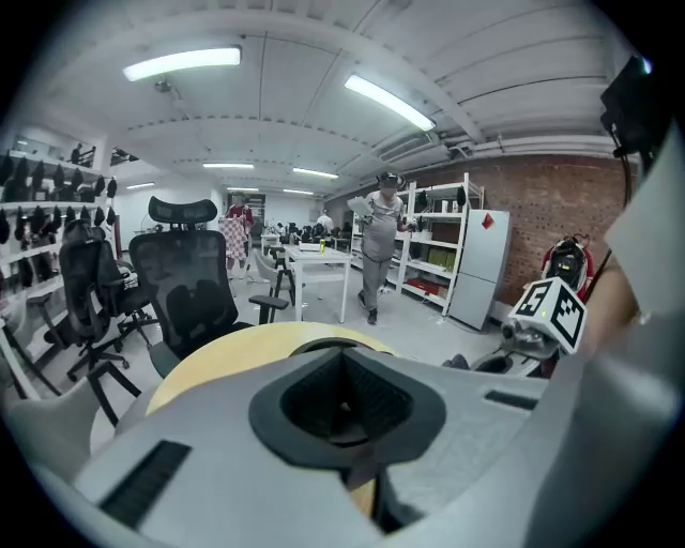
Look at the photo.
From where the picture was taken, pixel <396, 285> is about 122.8 inches away.
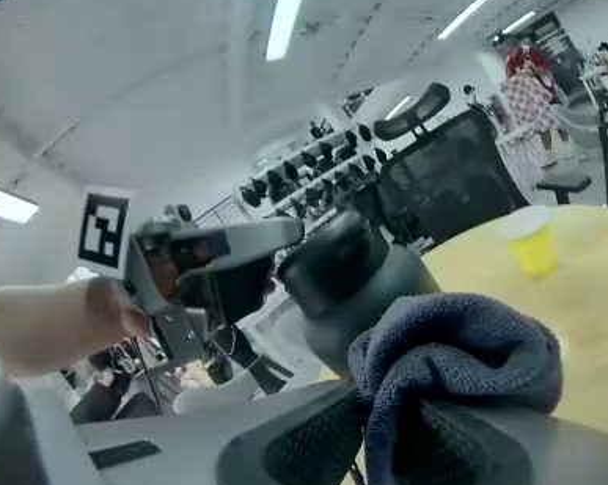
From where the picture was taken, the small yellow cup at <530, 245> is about 7.8 inches away.
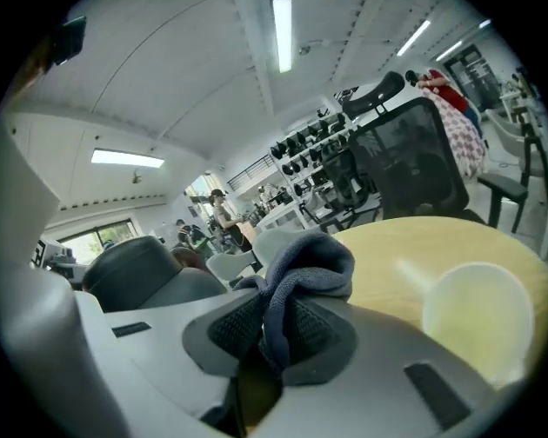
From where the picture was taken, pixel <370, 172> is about 23.4 inches away.
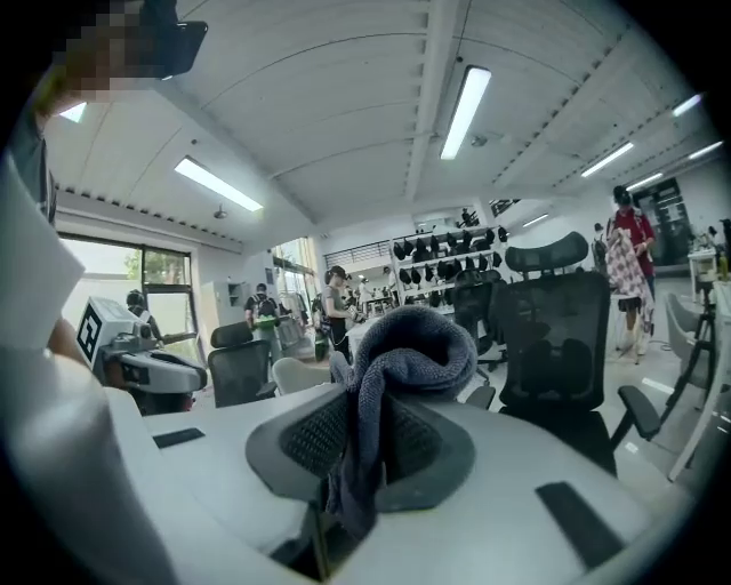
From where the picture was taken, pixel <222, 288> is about 95.5 inches away.
